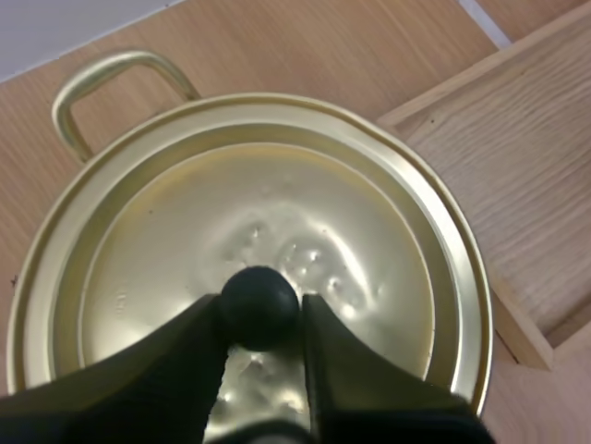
### Checking: how far is the black lid knob seen at column 259, row 308 from my camera right now?
A: 0.228m B: 0.462m C: 0.113m D: 0.936m
C

### Measure the black lid knob seen at column 259, row 308 to the spot at pixel column 543, row 251, straight line.
A: 0.264m B: 0.184m C: 0.129m
B

### Which is closest to the camera between the spot at pixel column 545, row 326 and the spot at pixel column 315, row 151?
A: the spot at pixel column 545, row 326 B: the spot at pixel column 315, row 151
B

### Could you figure out which of the spot at pixel column 137, row 265 and the spot at pixel column 370, row 114 is farther away?
A: the spot at pixel column 370, row 114 B: the spot at pixel column 137, row 265
A

